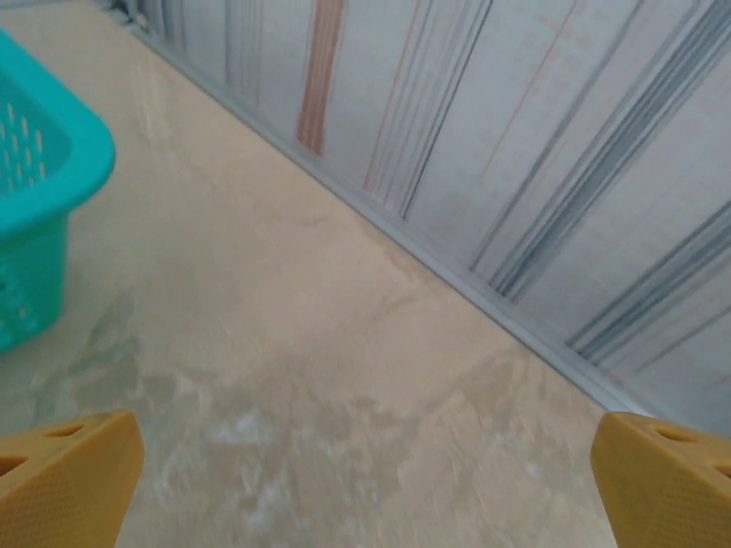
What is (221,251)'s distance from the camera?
270 mm

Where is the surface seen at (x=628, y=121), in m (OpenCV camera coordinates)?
(0.147, -0.083, 0.246)

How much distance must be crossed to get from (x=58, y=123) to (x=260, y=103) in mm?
303

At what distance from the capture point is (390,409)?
232 millimetres

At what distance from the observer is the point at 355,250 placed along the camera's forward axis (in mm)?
296

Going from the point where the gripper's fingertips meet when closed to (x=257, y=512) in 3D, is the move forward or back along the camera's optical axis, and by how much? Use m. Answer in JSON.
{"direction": "forward", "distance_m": 0.096}

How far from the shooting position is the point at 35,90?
16.6 centimetres

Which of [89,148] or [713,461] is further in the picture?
[89,148]

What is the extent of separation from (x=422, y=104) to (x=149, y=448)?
0.27m

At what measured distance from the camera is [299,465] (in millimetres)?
205

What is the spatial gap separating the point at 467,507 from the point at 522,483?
3.4 cm

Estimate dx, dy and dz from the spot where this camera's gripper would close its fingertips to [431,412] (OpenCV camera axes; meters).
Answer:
(0.035, 0.041, 0.142)

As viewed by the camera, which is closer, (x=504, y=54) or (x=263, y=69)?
(x=504, y=54)

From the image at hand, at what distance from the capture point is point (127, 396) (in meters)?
0.21

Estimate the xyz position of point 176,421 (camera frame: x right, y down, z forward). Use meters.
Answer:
(-0.085, 0.069, 0.205)

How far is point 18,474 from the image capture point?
0.220 ft

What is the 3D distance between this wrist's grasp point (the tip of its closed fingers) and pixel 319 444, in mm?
130

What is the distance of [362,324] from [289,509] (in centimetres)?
10.4

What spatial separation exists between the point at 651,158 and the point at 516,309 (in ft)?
0.46

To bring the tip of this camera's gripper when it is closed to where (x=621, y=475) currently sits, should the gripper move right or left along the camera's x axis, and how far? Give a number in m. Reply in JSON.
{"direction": "right", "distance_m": 0.048}

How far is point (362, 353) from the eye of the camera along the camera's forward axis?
0.818ft

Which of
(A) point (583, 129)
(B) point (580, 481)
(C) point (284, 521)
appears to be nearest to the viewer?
(C) point (284, 521)

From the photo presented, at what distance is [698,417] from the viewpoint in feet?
0.99

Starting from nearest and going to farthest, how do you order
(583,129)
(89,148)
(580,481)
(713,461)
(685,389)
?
(713,461) < (89,148) < (580,481) < (583,129) < (685,389)

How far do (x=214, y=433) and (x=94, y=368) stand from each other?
2.58 inches

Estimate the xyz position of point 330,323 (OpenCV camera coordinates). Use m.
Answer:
(-0.018, 0.030, 0.256)

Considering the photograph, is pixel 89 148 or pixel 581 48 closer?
pixel 89 148
